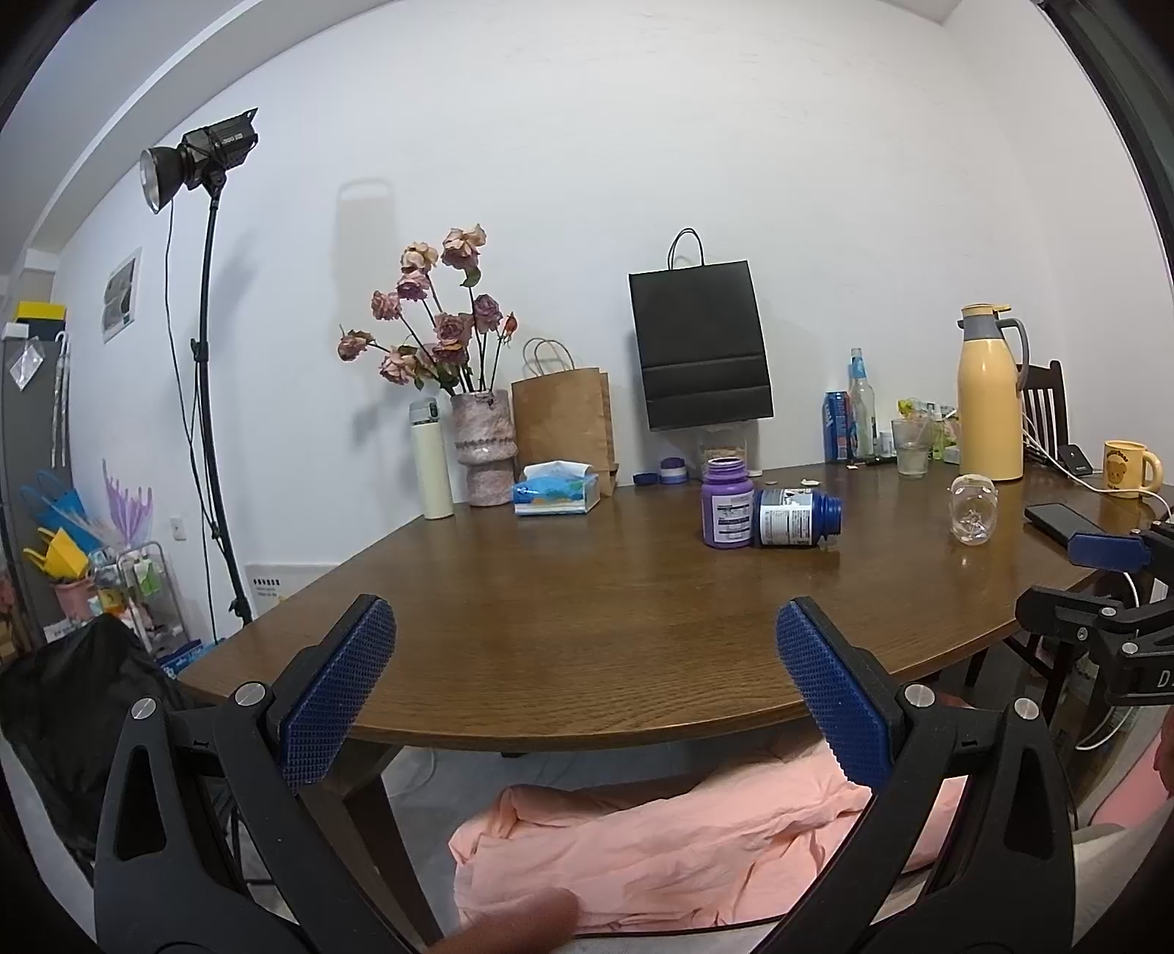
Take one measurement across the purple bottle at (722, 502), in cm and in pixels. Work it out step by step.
Physical size: about 5.8 cm
Edges: (702, 502), (753, 502)
Apparent size = 753 - 702 = 51 px
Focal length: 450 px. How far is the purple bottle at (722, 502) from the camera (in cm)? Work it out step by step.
Distance from the camera = focal length * physical size / apparent size = 450 * 5.8 / 51 = 51.2 cm
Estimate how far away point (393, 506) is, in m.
1.050
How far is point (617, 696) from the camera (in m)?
0.257
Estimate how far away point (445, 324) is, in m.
0.779
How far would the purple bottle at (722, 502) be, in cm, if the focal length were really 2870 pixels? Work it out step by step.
Distance from the camera = focal length * physical size / apparent size = 2870 * 5.8 / 51 = 326.4 cm
